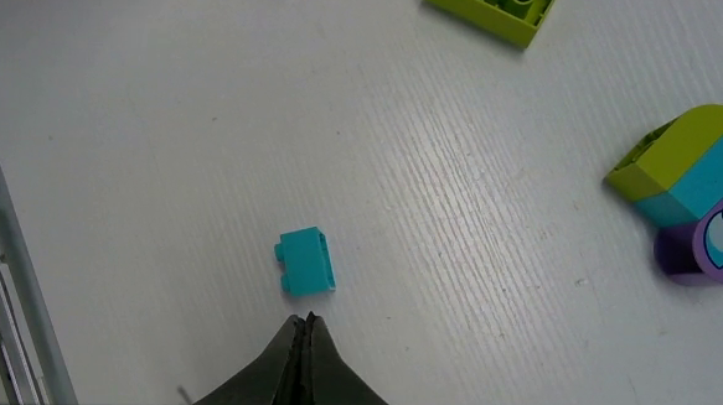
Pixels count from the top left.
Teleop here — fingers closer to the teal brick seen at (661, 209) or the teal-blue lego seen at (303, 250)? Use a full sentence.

Of the teal brick seen at (661, 209) and the teal-blue lego seen at (303, 250), the manipulator's fingertips sit nearer to the teal-blue lego.

